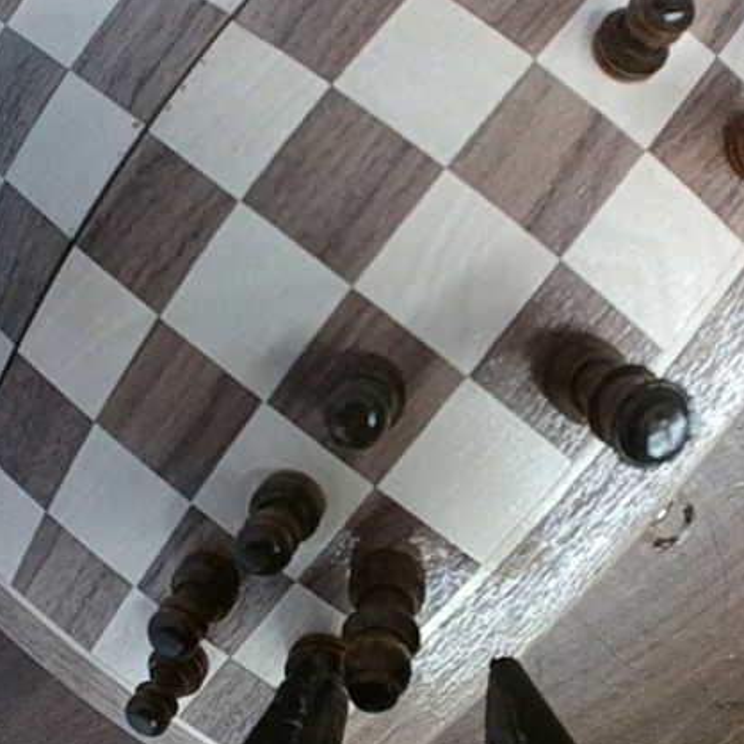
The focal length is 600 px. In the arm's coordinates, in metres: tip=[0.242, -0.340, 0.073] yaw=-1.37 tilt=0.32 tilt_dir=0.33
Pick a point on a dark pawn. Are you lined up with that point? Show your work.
Dark pawn: at (287, 506)
Spot straight below the gripper: (410, 683)
Offset right in the picture ≈ -0.025 m
Offset up in the picture ≈ 0.024 m
Picture right, in the arm's axes = (cos(yaw), sin(yaw)) = (cos(-1.37), sin(-1.37)) = (0.199, -0.980)
Picture up, in the arm's axes = (-sin(yaw), cos(yaw)) = (0.980, 0.199)
Move = offset right * picture right + offset up * picture up = -0.025 * (0.199, -0.980) + 0.024 * (0.980, 0.199) = (0.019, 0.029) m
Target = tip + move = (0.242, -0.340) + (0.019, 0.029) = (0.261, -0.311) m
Length of the move = sqrt(0.019^2 + 0.029^2) = 0.035 m
Lined up (within 0.02 m)? 0.035 >= 0.02, so no
